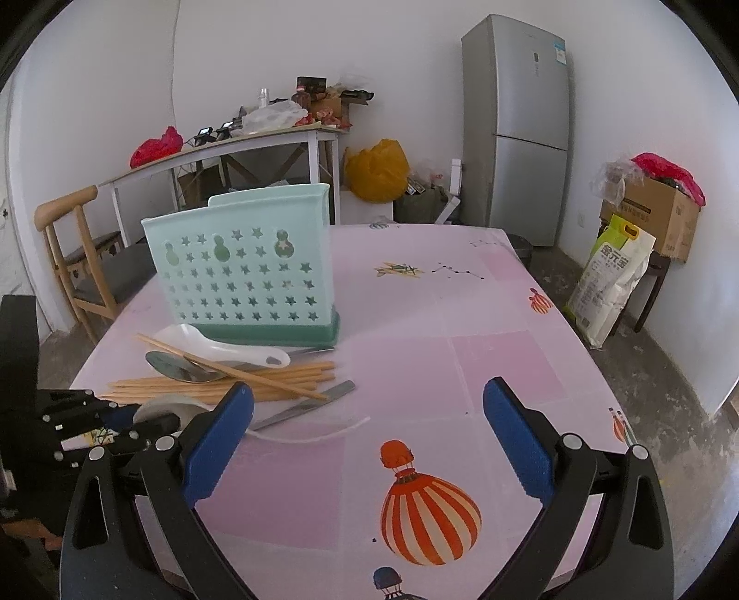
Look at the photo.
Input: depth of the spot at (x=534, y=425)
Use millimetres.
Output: I'd say 71mm.
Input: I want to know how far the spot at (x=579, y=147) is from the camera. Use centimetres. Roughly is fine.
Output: It's about 128cm away.
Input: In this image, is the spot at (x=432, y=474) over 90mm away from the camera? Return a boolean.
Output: true
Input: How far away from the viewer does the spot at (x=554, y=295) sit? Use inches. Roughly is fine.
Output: It's about 50in away.
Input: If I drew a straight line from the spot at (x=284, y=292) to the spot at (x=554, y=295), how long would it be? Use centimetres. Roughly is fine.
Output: Best guess: 147cm.
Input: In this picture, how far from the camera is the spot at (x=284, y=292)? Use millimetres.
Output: 252mm, roughly.
